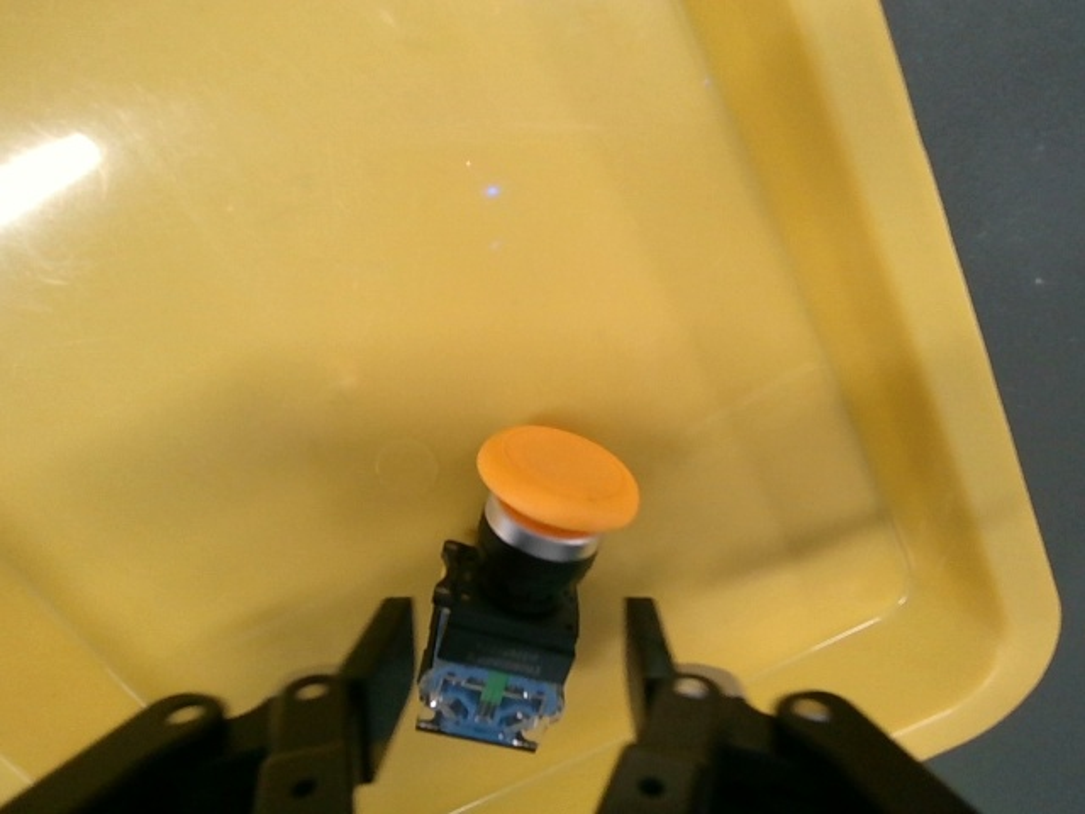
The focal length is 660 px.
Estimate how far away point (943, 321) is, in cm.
14.2
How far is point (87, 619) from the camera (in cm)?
18.2
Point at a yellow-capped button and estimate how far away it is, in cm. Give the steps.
Location: (560, 482)
Edge pixels: (476, 461), (637, 501)
Apparent span = sqrt((637 - 476)^2 + (501 - 461)^2) = 166 px
Physical span ≈ 3.8 cm
Distance from the camera = focal length * physical span / apparent span = 660 * 3.8 / 166 = 15.1 cm
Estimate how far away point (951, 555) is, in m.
0.175
